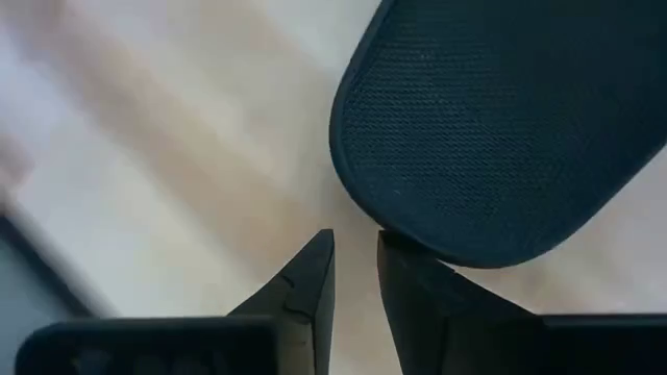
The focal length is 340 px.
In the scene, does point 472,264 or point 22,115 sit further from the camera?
point 22,115

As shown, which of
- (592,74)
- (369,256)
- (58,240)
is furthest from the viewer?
(58,240)

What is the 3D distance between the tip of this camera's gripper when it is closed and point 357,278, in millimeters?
16

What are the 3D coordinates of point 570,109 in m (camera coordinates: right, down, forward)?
(0.065, -0.021, 0.091)

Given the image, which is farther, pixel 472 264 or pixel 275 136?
pixel 275 136

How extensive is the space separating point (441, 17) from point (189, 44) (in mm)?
92

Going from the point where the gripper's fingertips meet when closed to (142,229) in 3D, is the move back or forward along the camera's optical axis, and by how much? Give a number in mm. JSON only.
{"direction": "forward", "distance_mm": 28}

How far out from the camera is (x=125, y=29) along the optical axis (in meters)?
0.134

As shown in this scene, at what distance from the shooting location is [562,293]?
10.4 cm

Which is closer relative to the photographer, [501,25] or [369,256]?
[501,25]

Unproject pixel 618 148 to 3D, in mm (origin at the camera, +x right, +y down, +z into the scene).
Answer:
(78, -11, 91)

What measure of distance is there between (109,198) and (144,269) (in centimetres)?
3.3

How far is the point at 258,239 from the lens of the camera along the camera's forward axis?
0.414 ft

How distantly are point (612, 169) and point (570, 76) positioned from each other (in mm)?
28

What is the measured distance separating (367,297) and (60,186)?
13.9cm

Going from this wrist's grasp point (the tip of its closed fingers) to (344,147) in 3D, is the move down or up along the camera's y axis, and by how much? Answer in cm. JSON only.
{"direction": "up", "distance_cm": 3.0}

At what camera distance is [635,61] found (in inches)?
3.51

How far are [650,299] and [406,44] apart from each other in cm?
10.3

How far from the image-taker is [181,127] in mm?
131

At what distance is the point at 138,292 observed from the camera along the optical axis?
0.139 metres

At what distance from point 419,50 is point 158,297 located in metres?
0.133

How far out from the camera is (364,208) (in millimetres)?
95

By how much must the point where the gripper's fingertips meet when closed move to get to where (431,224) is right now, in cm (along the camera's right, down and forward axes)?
(1.7, -0.9, -1.7)

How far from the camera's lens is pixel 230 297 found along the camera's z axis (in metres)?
0.130

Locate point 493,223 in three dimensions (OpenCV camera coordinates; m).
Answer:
(0.044, 0.009, 0.092)

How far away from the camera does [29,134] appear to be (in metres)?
0.148

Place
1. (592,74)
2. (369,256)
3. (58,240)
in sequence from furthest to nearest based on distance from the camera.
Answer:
(58,240), (369,256), (592,74)
